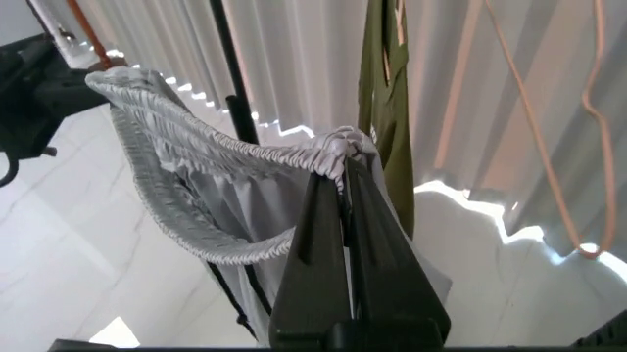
* **more distant of the spot at column 547, row 59 / the spot at column 466, row 189:** the spot at column 466, row 189
* **more distant of the spot at column 186, row 317 / the spot at column 501, row 334:** the spot at column 186, row 317
* **more distant of the spot at column 196, row 41 / the spot at column 64, row 305:** the spot at column 196, row 41
* **range to the spot at column 525, row 186:** 1094 millimeters
* **measured distance the spot at column 196, row 41 to the spot at column 64, row 305:** 1492 millimeters
* **the spot at column 525, row 186 ↔ the spot at column 466, row 189 distance:** 249 millimeters
* **the spot at column 501, row 334 → the spot at column 547, row 59 length:** 812 millimeters
